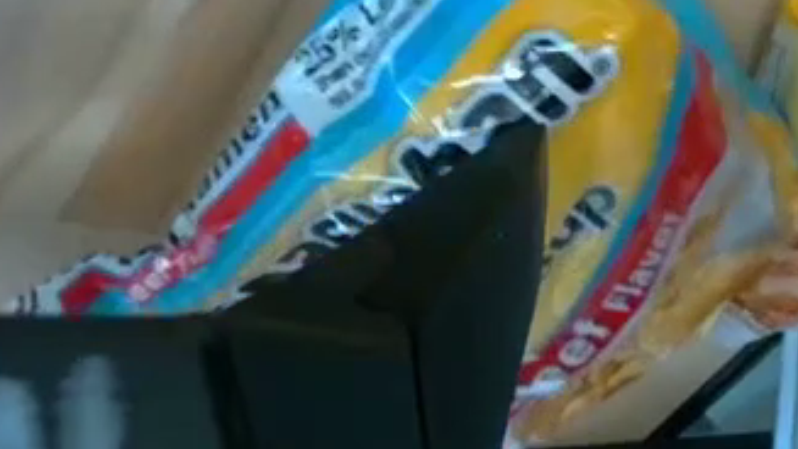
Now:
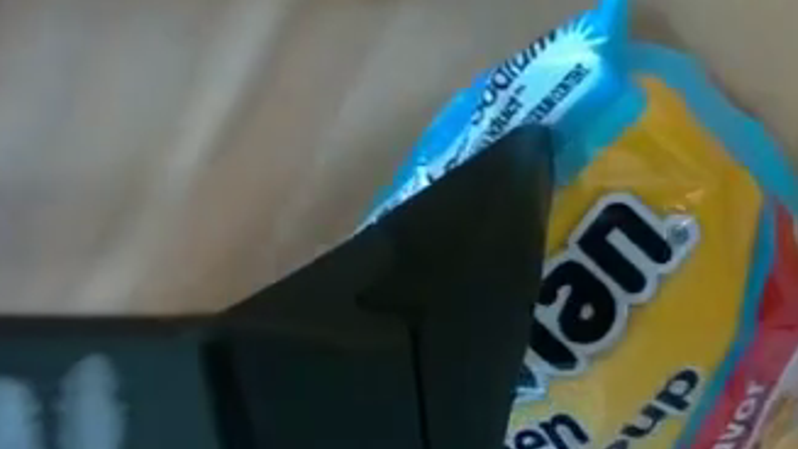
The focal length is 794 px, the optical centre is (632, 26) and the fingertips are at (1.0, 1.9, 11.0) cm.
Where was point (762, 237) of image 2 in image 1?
[681, 80]
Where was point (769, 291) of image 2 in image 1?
[687, 129]
